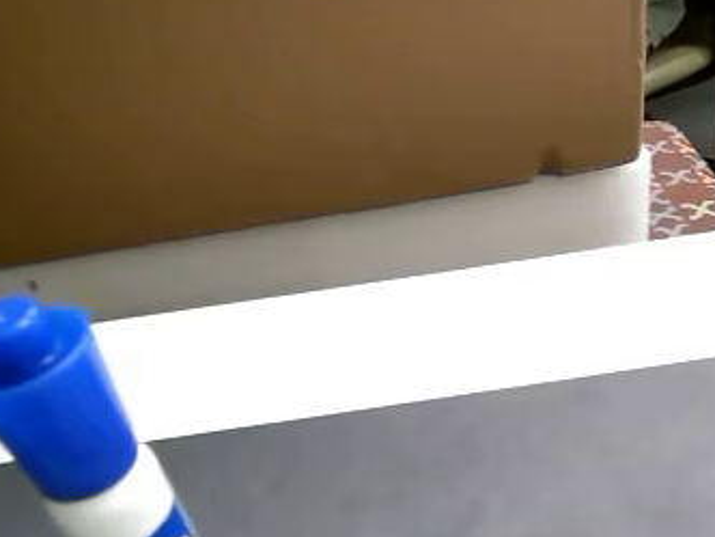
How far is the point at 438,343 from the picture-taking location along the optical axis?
267 mm

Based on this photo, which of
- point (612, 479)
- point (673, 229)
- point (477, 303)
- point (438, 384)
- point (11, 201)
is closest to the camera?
point (612, 479)

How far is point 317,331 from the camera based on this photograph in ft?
0.94

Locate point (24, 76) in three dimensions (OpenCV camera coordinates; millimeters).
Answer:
(-158, -90, 385)

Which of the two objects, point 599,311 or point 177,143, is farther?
point 177,143

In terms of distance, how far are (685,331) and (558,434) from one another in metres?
0.07

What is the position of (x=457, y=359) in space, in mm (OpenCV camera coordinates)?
(35, 31, 258)

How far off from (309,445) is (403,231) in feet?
0.72

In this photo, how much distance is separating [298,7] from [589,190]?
185 millimetres

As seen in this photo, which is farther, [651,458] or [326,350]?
[326,350]

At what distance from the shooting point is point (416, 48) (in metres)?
0.38

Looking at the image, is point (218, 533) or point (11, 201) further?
point (11, 201)

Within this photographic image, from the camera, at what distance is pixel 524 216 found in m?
0.43

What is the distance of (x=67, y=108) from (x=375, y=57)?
0.505 ft

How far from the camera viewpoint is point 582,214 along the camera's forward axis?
0.43 meters

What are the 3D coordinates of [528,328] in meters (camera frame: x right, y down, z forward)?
(0.062, 0.021, 0.265)

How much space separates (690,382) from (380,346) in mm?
107

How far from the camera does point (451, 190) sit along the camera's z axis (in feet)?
1.39

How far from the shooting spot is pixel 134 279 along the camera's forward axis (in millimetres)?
450

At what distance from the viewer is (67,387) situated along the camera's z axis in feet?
0.32

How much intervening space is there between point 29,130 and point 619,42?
0.974 ft

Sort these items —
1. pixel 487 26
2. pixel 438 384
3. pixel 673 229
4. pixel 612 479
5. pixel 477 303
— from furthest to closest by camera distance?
pixel 673 229, pixel 487 26, pixel 477 303, pixel 438 384, pixel 612 479

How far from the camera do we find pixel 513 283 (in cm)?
29.0
